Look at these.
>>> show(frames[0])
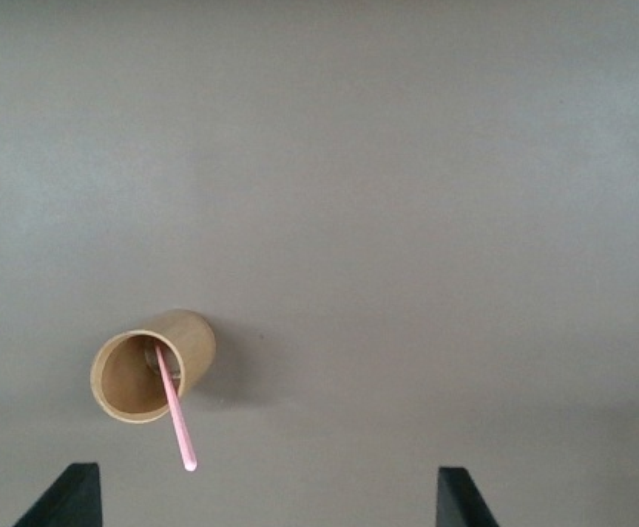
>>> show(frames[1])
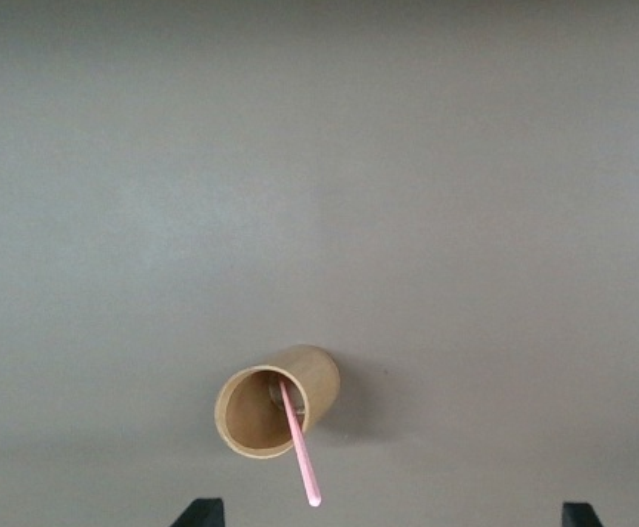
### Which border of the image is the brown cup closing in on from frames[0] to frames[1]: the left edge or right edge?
Right edge.

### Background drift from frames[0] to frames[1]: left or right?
Right.

